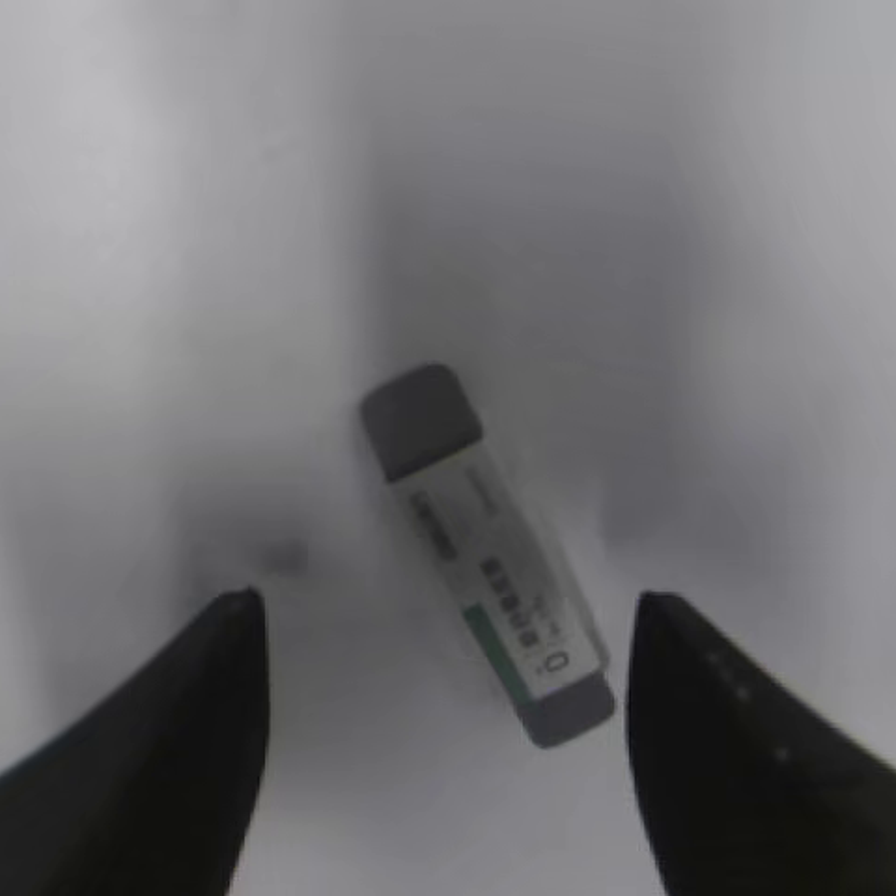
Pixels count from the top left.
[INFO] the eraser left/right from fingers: Right: 0.6 centimetres
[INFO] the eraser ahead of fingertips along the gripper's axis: 2.0 centimetres
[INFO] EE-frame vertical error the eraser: Up: 0.4 centimetres
